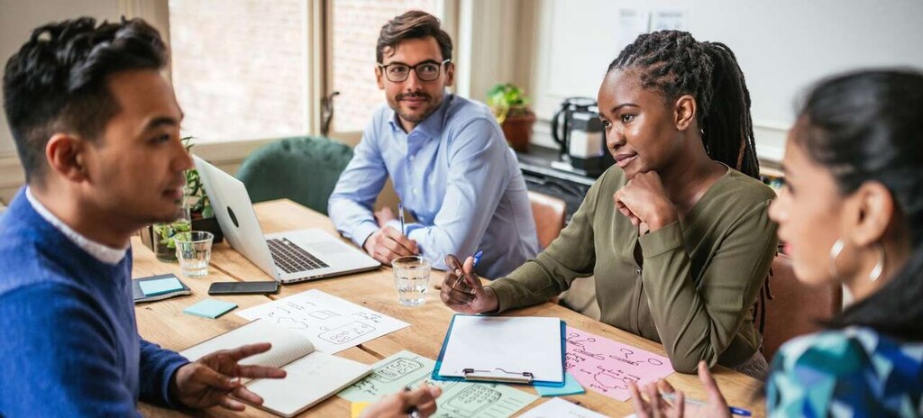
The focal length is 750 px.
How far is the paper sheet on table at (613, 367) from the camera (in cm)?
138.2
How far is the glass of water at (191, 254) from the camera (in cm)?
183.6
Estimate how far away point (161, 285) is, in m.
1.721
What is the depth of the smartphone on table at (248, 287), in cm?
173.6
